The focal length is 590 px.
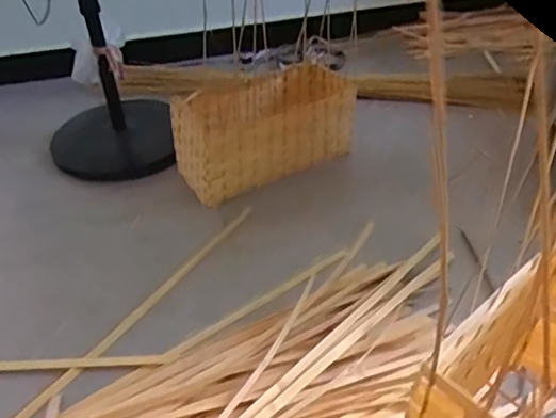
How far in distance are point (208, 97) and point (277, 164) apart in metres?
0.234

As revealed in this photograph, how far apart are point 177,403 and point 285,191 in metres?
0.630

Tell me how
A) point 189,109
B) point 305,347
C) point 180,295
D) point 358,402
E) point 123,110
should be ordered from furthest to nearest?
point 123,110 > point 189,109 > point 180,295 > point 305,347 > point 358,402

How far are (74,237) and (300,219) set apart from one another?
53.3 centimetres

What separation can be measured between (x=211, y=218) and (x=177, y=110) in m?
0.265

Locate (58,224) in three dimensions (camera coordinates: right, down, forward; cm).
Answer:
(-52.6, 3.7, 142.1)

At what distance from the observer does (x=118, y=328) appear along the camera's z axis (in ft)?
3.808

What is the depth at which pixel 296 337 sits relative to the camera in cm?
106.1

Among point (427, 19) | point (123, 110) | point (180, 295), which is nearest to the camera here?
point (180, 295)

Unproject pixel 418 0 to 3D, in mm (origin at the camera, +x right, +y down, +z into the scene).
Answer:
(501, -745, 2126)

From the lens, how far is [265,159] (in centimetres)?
141.1

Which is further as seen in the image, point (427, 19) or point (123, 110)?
point (427, 19)

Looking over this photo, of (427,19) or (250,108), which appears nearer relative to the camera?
(250,108)

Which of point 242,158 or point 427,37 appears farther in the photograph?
point 427,37

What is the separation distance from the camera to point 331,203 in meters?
1.393

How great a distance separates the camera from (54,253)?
4.566 feet

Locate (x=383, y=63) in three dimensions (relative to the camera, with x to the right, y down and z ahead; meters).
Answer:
(0.369, -0.506, 2.067)

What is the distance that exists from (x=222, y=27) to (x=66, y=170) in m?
0.736

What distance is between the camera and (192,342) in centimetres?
111.3

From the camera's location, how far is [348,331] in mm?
1046

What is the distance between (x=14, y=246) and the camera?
1.382 metres

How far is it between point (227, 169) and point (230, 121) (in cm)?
17.0

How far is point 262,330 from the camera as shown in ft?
3.631
